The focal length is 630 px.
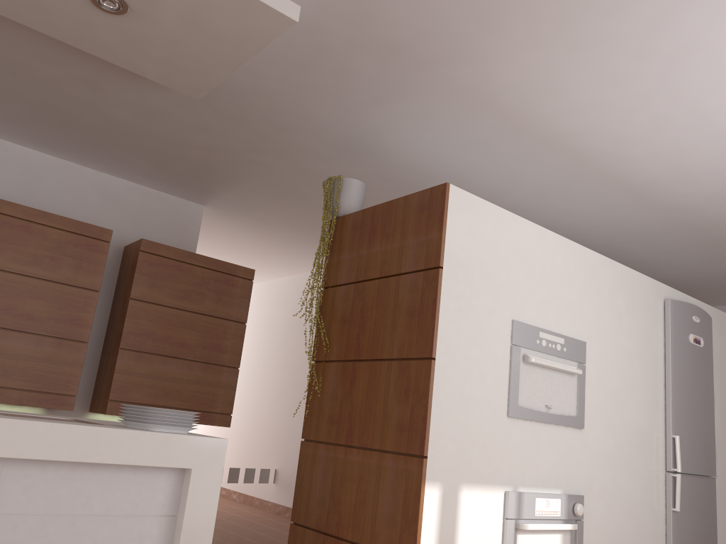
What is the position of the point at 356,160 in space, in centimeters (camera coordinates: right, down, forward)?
(-4, -69, 391)

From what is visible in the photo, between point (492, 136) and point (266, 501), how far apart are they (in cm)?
458

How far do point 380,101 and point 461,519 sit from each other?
2.01 metres

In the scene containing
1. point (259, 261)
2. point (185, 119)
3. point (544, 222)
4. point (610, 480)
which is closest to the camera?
point (610, 480)

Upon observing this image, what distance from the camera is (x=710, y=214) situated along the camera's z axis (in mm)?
4125

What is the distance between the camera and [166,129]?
12.4 ft

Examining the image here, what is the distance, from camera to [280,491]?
6.26m

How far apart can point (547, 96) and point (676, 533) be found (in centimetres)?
261

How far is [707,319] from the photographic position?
13.9 ft

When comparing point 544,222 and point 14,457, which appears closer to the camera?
point 14,457

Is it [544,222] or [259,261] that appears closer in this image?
[544,222]

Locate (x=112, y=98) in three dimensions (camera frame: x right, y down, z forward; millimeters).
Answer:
(-1385, -962, 3474)

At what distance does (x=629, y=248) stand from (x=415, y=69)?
2870 mm

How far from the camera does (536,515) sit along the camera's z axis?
2.90 m

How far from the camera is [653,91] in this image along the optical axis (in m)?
2.84

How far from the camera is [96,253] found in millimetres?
4150

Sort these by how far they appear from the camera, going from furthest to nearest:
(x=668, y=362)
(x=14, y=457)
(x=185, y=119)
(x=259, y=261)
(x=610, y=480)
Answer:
(x=259, y=261) → (x=668, y=362) → (x=185, y=119) → (x=610, y=480) → (x=14, y=457)

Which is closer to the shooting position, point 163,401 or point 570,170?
point 570,170

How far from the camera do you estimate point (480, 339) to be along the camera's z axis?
284 cm

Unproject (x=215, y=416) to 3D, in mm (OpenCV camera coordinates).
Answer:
(-1064, 1044, 4527)

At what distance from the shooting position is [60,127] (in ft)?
12.9

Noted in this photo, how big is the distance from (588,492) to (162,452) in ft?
7.44

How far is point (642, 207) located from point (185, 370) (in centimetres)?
330
